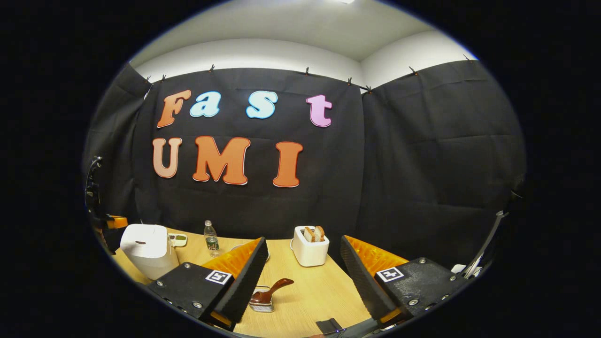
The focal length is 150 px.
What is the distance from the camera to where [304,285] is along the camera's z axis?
0.429m

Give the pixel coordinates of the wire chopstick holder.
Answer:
(262, 304)

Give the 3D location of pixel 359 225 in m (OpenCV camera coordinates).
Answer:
(0.417, 0.437, 0.974)

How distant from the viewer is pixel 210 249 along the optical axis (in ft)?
1.697

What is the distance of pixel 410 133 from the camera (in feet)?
2.302

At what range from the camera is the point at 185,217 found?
75.6 cm

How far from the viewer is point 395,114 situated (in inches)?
31.24

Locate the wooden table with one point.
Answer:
(319, 286)

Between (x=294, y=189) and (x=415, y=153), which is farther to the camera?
(x=294, y=189)

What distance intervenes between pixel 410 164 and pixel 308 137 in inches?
26.07

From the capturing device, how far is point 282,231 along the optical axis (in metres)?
0.937

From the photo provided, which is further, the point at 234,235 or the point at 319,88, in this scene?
the point at 319,88

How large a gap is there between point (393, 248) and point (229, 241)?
38.93 inches

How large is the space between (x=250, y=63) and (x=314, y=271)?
65.21 inches

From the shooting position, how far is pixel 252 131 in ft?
2.804

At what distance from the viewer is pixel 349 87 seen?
3.389 feet

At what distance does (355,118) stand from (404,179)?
0.623 m

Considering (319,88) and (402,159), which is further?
(319,88)

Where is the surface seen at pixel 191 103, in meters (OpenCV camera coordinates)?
(-0.769, -0.542, 0.720)
